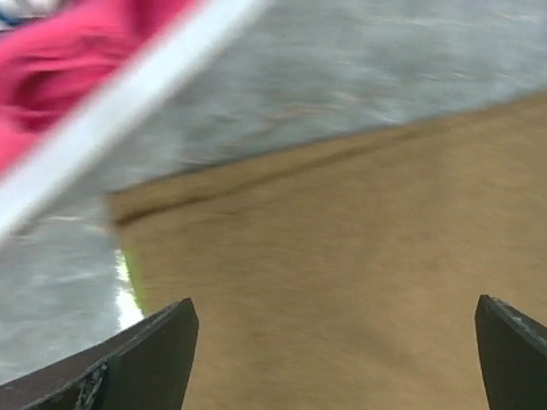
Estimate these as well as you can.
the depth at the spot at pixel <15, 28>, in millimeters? roughly 203 mm
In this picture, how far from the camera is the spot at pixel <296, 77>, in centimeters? roughly 29.3 cm
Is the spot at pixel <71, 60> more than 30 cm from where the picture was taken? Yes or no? no
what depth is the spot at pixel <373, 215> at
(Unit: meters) roughly 0.298 m
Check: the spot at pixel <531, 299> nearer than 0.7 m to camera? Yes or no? yes
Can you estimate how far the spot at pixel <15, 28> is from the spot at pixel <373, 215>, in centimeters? roughly 19.0 cm
